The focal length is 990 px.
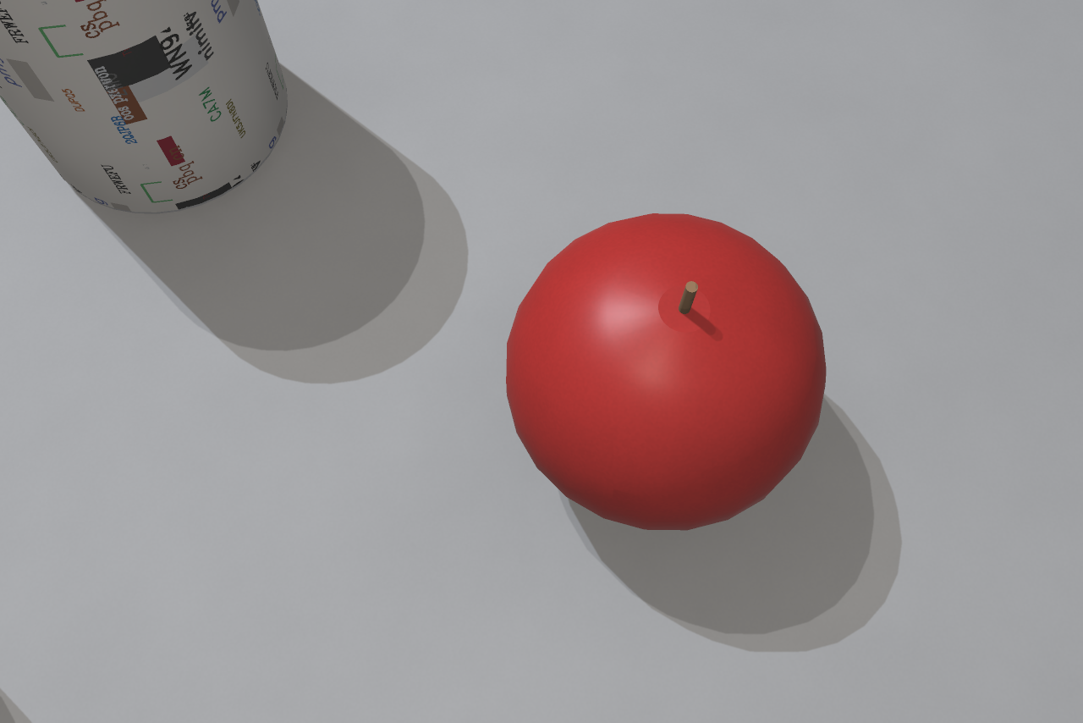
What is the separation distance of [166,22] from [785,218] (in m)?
0.18

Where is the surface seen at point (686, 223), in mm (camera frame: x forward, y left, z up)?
(224, -33, 31)

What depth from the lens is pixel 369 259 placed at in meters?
0.29

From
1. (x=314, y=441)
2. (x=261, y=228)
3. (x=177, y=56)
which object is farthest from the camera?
(x=261, y=228)

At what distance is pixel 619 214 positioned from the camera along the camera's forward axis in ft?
0.98

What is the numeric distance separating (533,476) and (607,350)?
0.228ft

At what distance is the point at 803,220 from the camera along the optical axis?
0.30 metres

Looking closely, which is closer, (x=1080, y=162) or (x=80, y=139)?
(x=80, y=139)

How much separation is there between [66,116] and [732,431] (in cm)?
18.1

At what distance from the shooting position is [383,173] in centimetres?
30.3

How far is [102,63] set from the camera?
232mm

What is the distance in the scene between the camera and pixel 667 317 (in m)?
0.21

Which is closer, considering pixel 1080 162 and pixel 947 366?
pixel 947 366

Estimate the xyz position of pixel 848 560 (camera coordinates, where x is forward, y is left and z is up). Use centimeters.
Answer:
(25.9, -8.0, -5.2)

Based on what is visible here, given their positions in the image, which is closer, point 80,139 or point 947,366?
point 80,139

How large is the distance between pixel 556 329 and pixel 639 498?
4.1 centimetres

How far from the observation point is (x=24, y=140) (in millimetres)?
305

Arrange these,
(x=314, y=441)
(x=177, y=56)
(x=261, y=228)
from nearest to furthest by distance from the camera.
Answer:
(x=177, y=56) → (x=314, y=441) → (x=261, y=228)

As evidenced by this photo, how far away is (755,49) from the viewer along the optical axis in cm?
32.3

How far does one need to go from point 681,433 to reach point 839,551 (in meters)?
0.08

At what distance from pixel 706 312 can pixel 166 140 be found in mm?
153

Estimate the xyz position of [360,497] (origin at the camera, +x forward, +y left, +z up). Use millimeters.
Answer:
(264, 48, -36)

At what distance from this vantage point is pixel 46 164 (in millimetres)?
302
